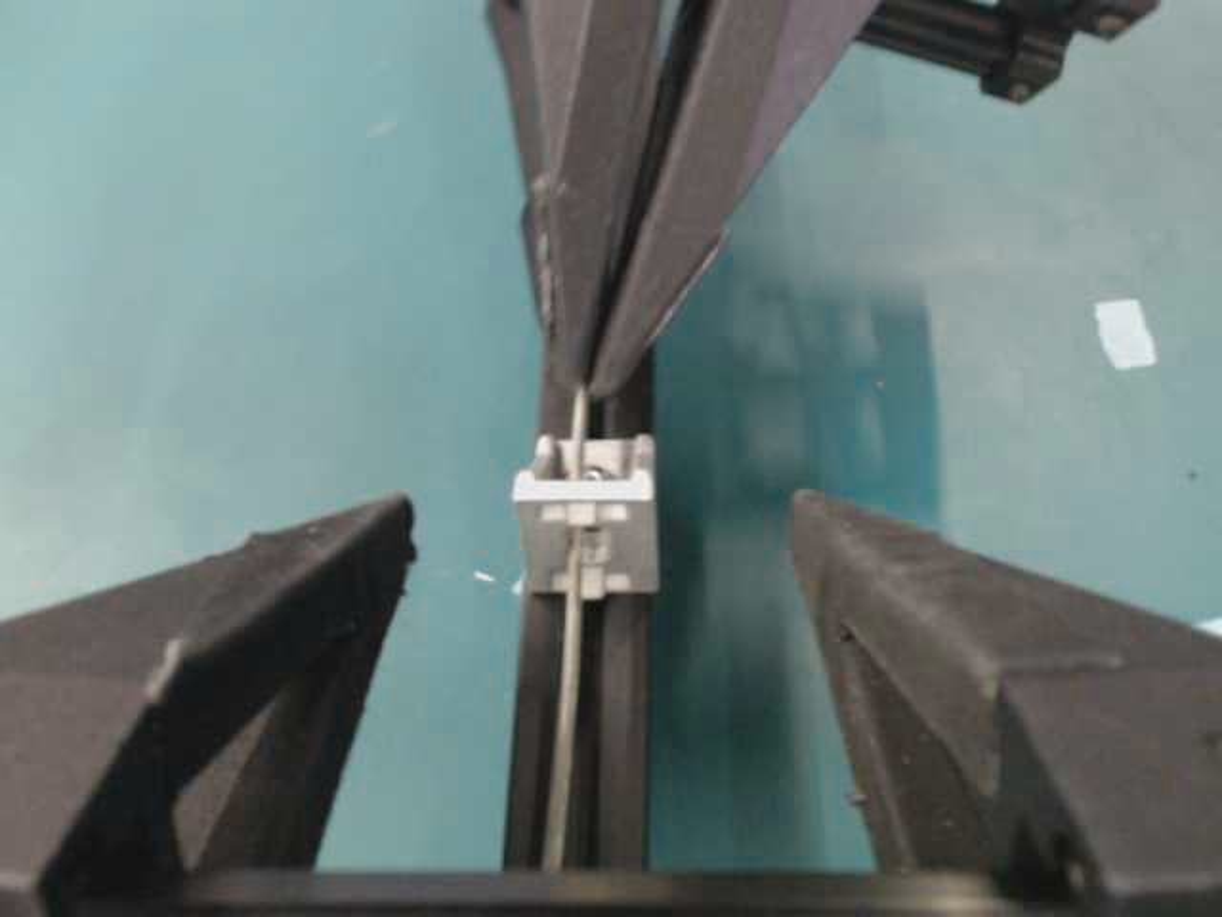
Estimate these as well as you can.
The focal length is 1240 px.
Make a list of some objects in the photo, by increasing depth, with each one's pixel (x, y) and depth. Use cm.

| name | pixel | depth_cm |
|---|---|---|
| black bar | [608, 828] | 16.8 |
| white plastic clip | [613, 505] | 16.8 |
| white tape piece | [1125, 337] | 26.0 |

